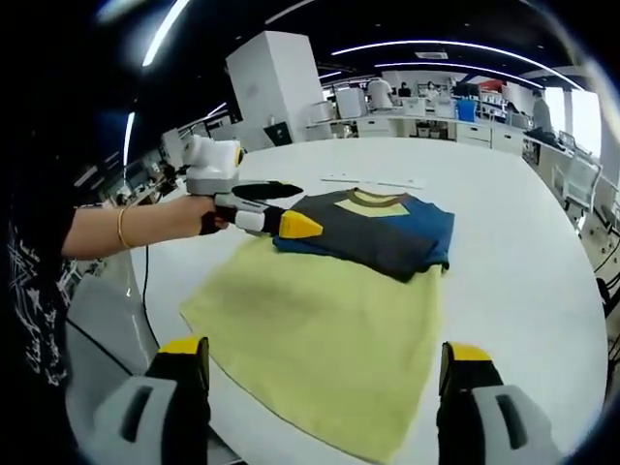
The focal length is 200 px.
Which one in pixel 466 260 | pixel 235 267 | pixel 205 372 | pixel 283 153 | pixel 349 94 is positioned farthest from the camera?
pixel 349 94

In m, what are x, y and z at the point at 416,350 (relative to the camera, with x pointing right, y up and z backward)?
(0.097, -0.105, -0.173)

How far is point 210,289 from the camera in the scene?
12.46 inches

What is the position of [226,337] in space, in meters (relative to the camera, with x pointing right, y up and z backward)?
(-0.127, -0.121, -0.234)

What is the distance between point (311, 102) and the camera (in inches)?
104.02

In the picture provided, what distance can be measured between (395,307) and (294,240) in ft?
0.692

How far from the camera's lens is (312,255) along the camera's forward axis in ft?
1.073

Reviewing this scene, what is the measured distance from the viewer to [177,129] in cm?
429.2

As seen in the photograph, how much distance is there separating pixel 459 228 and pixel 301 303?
0.950ft

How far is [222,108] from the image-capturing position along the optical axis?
464.1 centimetres

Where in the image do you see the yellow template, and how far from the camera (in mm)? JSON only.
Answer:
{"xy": [320, 339], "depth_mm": 212}

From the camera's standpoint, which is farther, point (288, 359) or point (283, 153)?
point (283, 153)

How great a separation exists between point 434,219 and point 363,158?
18.17 inches

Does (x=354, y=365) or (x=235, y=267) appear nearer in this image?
(x=354, y=365)

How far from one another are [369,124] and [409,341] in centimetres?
244.5

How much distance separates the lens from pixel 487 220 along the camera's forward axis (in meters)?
0.291

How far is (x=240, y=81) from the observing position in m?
2.270

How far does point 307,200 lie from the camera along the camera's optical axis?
48.7cm
